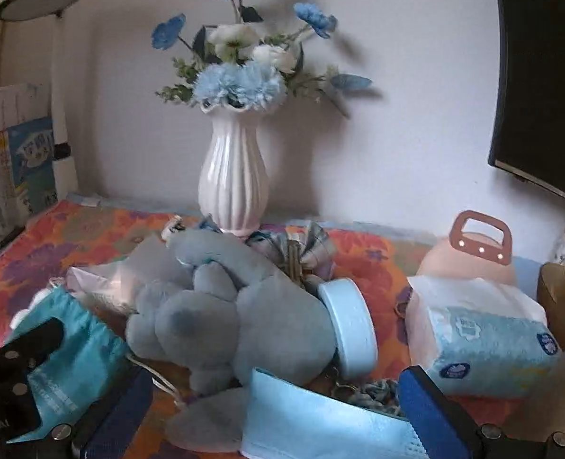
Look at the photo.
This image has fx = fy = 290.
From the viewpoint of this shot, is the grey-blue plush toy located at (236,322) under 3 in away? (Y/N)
N
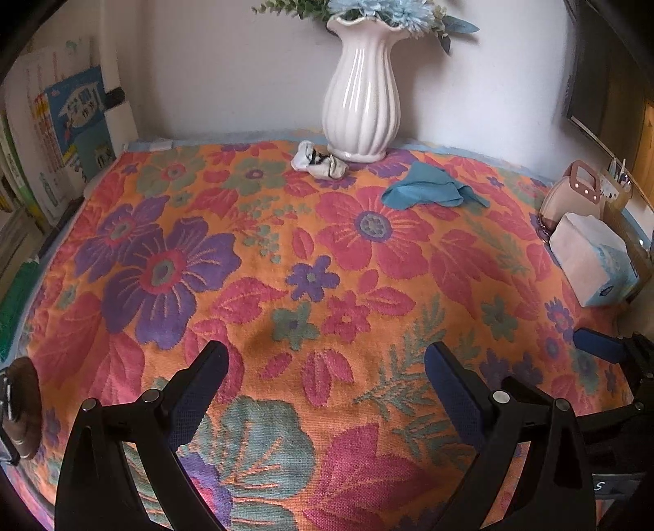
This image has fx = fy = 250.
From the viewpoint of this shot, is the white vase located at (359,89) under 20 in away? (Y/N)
Y
